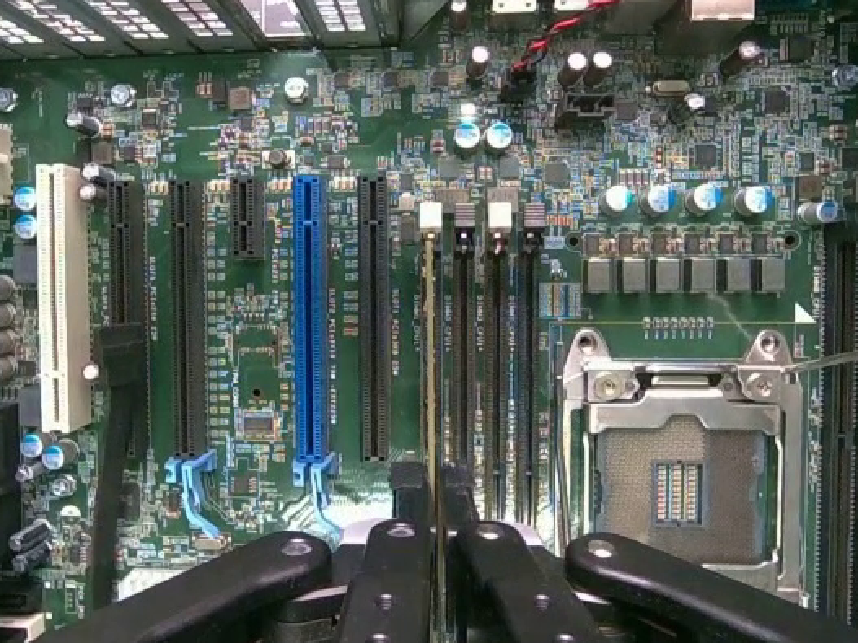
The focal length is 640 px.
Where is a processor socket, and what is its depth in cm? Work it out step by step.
Location: (678, 485)
Endpoints: (565, 464), (802, 466)
Span in the image = √((802 − 565)² + (466 − 464)²) = 237 px
True span ≈ 7.4 cm
Distance = focal length × true span ÷ span in the image = 640 × 7.4 ÷ 237 = 20.0 cm
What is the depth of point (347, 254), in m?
0.211
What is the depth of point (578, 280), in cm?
20.5
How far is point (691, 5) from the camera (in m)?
0.173
